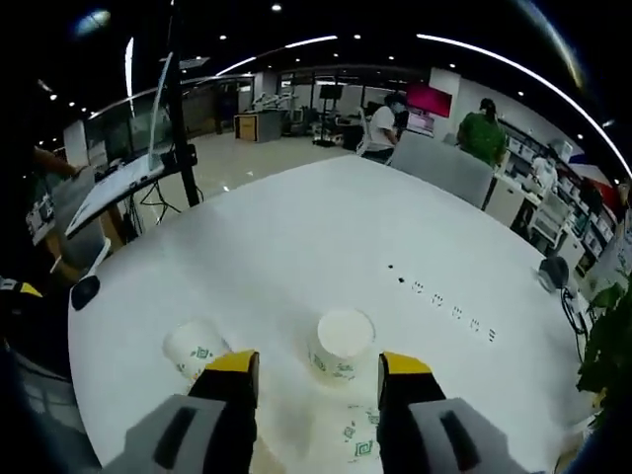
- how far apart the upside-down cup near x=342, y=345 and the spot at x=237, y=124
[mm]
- ~5351 mm.
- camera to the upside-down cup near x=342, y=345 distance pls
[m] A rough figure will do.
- ~0.17 m.
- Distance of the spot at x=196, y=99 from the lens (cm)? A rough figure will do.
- ~360 cm.
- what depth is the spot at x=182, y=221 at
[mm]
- ~435 mm.
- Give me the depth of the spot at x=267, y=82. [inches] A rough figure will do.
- ~163 in.
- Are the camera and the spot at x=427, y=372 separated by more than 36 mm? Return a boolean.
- True
